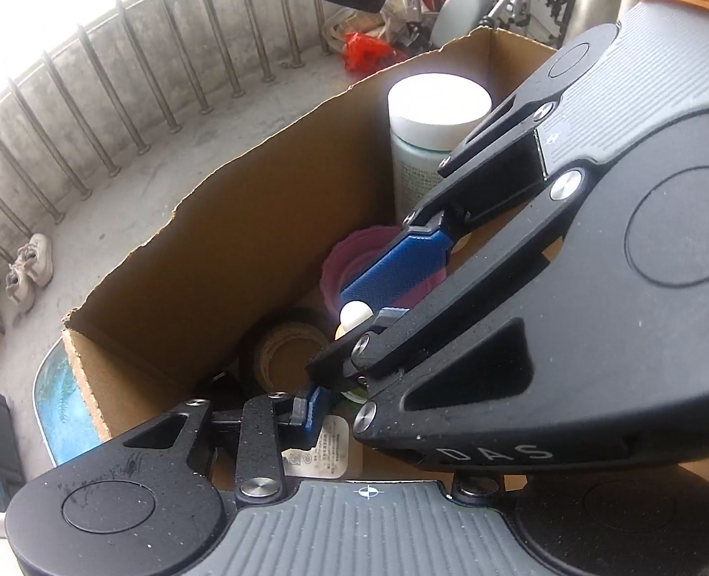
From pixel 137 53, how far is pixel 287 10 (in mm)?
573

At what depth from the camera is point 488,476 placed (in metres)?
0.061

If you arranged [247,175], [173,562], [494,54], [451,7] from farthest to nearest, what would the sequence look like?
[451,7] > [494,54] > [247,175] > [173,562]

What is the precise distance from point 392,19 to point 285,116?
20.92 inches

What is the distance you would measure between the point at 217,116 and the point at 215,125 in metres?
0.058

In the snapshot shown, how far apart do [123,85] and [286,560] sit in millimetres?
1411

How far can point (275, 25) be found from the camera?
1120 millimetres

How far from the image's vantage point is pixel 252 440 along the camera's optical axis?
0.078m

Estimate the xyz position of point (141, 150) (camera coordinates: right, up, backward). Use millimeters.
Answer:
(-785, 502, -1124)

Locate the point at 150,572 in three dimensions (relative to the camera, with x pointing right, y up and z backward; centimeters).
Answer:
(-3.1, -4.1, -3.5)

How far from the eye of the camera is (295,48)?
1.236 metres

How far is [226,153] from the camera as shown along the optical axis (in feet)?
3.544

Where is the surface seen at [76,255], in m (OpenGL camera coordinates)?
(-0.902, 0.107, -0.947)

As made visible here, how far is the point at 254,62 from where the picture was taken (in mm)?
1195

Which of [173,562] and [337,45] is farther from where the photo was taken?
[337,45]

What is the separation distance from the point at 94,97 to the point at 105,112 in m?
0.080

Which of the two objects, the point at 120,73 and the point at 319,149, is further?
the point at 120,73

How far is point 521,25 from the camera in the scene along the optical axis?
28.61 inches

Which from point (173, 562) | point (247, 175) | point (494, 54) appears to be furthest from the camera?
point (494, 54)

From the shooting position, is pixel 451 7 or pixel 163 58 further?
pixel 163 58

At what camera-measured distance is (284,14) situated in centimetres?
109.9

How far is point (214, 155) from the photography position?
108.5cm
